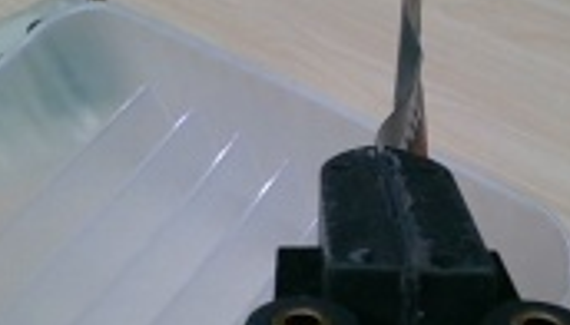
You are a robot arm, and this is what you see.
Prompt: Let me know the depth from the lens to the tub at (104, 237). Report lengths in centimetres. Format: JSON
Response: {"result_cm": 29.2}

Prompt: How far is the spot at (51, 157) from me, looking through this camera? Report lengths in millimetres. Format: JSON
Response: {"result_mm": 333}

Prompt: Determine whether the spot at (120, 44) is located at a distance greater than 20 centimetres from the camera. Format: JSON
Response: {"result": true}

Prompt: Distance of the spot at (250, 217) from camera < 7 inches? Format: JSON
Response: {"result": false}

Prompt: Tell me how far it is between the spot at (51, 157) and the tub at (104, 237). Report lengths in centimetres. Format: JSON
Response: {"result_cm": 6.2}

